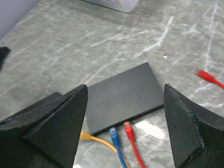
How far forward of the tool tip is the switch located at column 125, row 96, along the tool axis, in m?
0.108 m

